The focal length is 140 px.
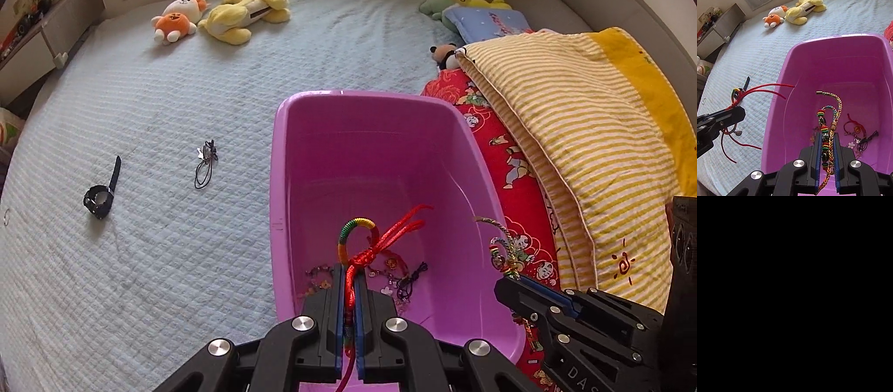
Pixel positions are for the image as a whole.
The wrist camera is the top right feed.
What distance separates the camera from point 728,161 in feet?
1.738

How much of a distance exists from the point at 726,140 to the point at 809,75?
0.508 m

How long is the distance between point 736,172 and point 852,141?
49.6cm

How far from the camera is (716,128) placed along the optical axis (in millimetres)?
116

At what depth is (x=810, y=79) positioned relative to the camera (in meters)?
0.420

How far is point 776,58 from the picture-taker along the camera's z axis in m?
0.649

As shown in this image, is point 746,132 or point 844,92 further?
point 746,132

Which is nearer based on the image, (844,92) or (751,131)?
(844,92)

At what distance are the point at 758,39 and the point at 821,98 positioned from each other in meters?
0.673

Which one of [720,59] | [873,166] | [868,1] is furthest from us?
[720,59]

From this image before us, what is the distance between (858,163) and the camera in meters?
0.067

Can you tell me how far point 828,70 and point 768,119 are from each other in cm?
23.4

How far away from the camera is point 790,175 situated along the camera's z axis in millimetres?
67

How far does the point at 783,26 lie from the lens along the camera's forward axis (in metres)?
0.786

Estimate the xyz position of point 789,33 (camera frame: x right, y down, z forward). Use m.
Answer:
(-0.047, -0.366, 0.712)

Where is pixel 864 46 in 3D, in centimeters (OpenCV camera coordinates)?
(16.1, -12.9, 27.8)

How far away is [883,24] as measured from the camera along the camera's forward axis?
0.461 m
